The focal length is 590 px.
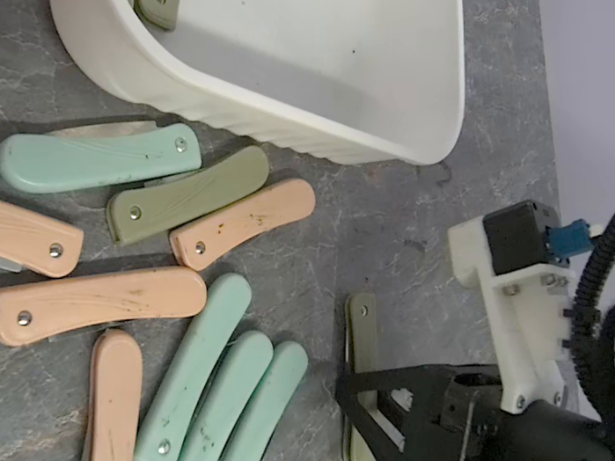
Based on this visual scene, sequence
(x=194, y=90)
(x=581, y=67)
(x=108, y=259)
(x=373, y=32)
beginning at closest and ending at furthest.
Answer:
(x=194, y=90) → (x=108, y=259) → (x=373, y=32) → (x=581, y=67)

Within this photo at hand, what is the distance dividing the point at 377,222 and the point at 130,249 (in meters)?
0.191

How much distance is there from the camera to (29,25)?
0.777ft

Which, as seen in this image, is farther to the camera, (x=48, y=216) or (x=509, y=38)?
(x=509, y=38)

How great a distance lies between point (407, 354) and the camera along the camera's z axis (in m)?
0.419

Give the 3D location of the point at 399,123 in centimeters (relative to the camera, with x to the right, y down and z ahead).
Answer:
(5.3, -6.2, 38.0)

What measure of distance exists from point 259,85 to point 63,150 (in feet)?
0.433

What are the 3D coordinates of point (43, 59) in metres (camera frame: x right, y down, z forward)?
(-0.114, -0.069, 0.241)

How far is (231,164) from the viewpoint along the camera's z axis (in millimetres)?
303

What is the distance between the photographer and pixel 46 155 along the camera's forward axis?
8.98 inches

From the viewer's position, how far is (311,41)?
1.217 ft

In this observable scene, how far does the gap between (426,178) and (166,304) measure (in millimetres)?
254

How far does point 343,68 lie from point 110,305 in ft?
0.734

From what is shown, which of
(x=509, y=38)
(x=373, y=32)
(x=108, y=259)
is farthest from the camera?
(x=509, y=38)

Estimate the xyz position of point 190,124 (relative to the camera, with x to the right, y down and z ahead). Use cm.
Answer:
(-6.1, -5.1, 29.8)

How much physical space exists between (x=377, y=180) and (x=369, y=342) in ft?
0.341

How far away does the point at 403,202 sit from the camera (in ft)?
1.415

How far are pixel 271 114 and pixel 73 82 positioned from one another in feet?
0.291

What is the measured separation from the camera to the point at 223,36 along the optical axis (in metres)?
0.319

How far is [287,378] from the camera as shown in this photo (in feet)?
1.038

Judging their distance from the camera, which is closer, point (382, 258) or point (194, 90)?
point (194, 90)

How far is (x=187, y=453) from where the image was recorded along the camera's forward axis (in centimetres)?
26.6
